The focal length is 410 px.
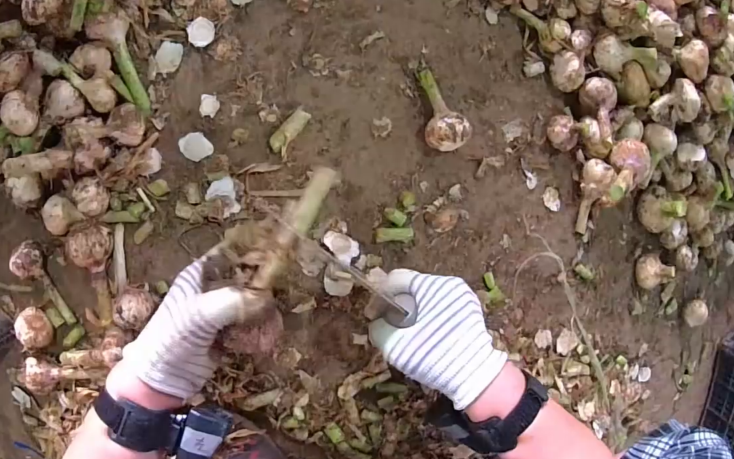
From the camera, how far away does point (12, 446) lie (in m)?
0.39

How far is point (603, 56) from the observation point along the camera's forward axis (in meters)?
0.44

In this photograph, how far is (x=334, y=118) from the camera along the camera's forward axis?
1.445ft

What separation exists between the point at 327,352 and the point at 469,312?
0.763ft

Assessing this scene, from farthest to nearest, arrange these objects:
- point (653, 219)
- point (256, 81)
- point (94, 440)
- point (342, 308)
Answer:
point (653, 219) > point (342, 308) > point (256, 81) > point (94, 440)

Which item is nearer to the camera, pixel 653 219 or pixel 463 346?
pixel 463 346

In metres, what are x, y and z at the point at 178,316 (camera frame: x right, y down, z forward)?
(-0.121, 0.057, 0.242)

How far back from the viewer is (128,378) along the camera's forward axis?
0.24 metres

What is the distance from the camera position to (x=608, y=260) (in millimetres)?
563

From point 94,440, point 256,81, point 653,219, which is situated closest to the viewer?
point 94,440

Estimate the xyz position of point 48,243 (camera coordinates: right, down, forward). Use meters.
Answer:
(-0.375, 0.015, 0.382)

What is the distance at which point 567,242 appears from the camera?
0.53m

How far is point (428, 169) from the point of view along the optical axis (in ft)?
1.55

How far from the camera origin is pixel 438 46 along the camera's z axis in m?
0.46

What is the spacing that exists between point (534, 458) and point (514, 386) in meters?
0.06

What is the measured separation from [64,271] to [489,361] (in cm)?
46.4

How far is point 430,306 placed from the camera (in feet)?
0.95

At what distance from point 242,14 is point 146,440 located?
1.407 ft

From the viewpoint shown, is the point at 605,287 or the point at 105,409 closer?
the point at 105,409

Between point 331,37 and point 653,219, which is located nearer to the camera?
point 331,37

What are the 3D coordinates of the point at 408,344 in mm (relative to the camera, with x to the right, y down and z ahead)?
(31, 80, 282)

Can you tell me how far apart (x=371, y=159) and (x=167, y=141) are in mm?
227

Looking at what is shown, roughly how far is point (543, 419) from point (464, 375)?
0.249 feet
